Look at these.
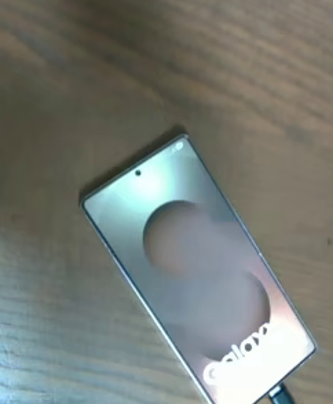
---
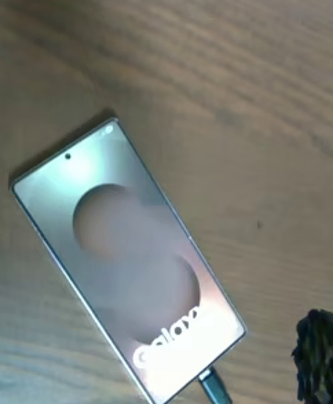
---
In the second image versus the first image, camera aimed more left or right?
right

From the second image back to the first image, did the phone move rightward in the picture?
yes

